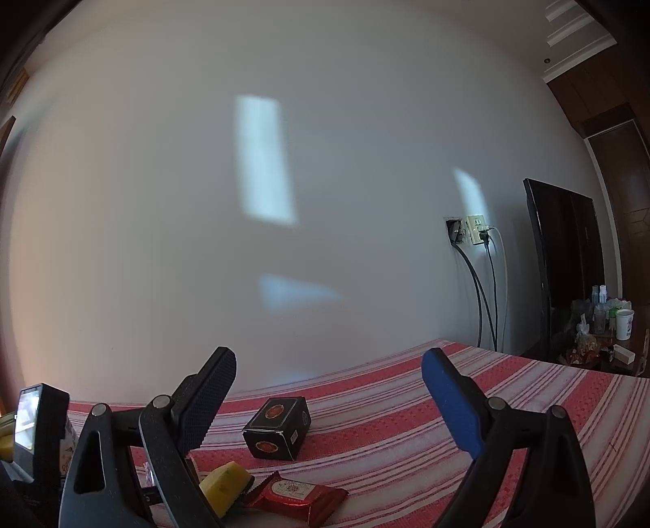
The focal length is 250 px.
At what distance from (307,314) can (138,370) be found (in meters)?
0.418

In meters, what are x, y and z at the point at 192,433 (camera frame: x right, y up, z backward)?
(-0.045, -0.050, -0.062)

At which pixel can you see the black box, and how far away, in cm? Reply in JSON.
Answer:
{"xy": [278, 427], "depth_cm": 24.1}

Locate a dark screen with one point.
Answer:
[565,252]

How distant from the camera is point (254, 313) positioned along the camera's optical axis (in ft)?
1.614

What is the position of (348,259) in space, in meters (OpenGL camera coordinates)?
(0.044, 0.047, -0.547)

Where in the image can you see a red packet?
(297,496)

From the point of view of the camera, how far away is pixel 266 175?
1.673 feet

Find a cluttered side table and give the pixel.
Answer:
(601, 325)

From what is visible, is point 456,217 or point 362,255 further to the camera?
point 456,217

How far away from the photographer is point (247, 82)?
50.3cm

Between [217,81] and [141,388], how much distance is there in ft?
2.671

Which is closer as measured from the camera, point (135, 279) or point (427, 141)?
point (135, 279)

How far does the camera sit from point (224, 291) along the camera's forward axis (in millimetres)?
479

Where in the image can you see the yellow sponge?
(226, 485)

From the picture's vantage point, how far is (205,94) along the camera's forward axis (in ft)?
1.556

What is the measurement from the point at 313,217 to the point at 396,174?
25.6 centimetres

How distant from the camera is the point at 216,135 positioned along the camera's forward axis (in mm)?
483

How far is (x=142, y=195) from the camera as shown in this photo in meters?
0.436

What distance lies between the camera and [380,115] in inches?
23.41

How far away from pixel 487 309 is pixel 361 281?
0.436m
